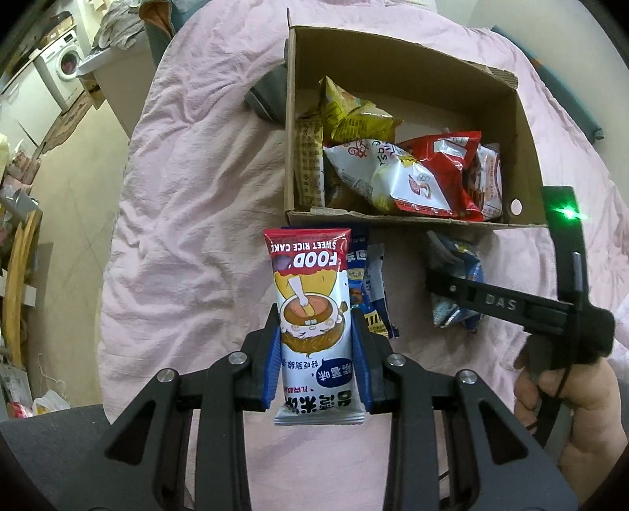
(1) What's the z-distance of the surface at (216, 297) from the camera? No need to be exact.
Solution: 203 millimeters
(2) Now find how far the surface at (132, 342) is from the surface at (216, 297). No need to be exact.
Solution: 96 millimeters
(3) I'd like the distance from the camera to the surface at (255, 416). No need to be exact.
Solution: 166 millimeters
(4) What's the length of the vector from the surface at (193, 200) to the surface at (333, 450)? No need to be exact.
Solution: 279 millimeters
